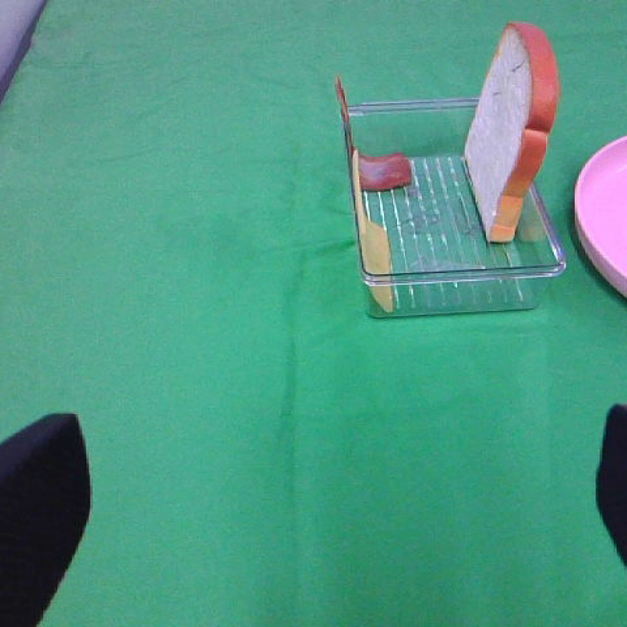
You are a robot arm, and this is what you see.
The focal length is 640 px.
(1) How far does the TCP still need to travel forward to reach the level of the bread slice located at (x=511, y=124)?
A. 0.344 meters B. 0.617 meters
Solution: A. 0.344 meters
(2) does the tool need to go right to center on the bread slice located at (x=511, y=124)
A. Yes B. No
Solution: A. Yes
